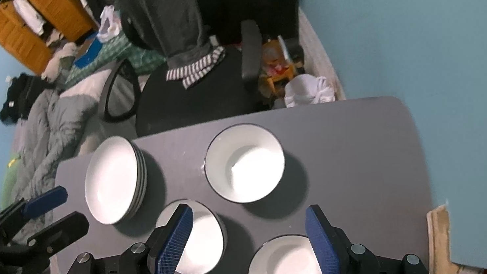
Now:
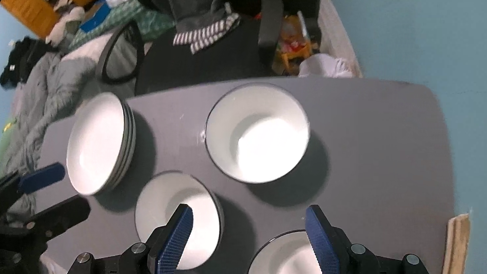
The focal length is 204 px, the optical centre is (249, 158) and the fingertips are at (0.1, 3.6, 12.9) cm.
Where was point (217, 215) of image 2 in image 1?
[220, 230]
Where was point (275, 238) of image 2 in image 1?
[267, 242]
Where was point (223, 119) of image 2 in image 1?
[218, 153]
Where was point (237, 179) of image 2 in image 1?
[233, 201]
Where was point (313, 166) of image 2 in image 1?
[294, 183]
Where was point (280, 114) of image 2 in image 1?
[263, 145]
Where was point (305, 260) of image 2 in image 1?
[297, 260]
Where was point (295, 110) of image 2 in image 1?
[274, 142]
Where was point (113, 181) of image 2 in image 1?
[130, 212]
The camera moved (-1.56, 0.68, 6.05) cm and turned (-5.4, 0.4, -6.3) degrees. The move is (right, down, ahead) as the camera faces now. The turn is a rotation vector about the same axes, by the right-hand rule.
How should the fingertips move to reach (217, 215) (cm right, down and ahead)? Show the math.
In image 1: (220, 230)
Lens distortion: too large to triangulate
Estimated depth ~ 19.6 cm
Right of the camera ~ -3.2 cm
Down from the camera ~ 5.6 cm
From the fingertips = (right, down, depth) - fingertips = (-3.2, 5.6, 19.6) - (0.1, 3.6, 12.9) = (-3.3, 2.0, 6.7) cm
Between the fingers? no
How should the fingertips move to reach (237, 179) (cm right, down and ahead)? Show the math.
In image 1: (233, 201)
Lens distortion: small
With the camera's turn undone = (233, 201) rotated by (5.4, -0.4, 6.3) degrees = (228, 179)
Shift in x = 228 - 237 = -9 px, too small to triangulate
Estimated depth ~ 20.0 cm
Right of the camera = (x - centre x) * depth / focal length = (237 - 249) * 20.0 / 204 = -1.2 cm
Down from the camera = (y - centre y) * depth / focal length = (179 - 158) * 20.0 / 204 = 2.1 cm
From the fingertips = (right, down, depth) - fingertips = (-1.2, 2.1, 20.0) - (0.1, 3.6, 12.9) = (-1.3, -1.5, 7.1) cm
Between the fingers? no
